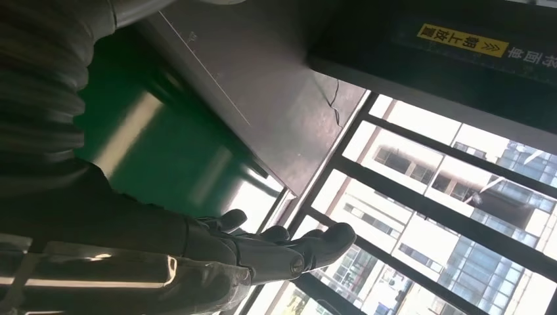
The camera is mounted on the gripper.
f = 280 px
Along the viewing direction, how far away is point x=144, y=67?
Depth: 9.5in.
